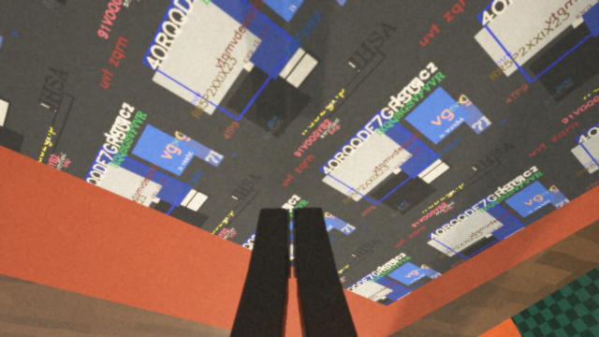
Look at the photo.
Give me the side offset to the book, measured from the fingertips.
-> Right 0.4 inches.
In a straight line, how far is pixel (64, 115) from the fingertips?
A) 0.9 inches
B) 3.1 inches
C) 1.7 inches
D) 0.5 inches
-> B
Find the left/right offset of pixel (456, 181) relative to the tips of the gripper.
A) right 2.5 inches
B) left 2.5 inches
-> A
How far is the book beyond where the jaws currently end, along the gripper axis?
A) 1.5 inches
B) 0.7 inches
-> B
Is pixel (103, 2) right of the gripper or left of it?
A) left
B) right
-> A
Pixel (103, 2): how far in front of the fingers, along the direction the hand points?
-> 0.7 inches.
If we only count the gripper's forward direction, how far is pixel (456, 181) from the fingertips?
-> 0.7 inches.
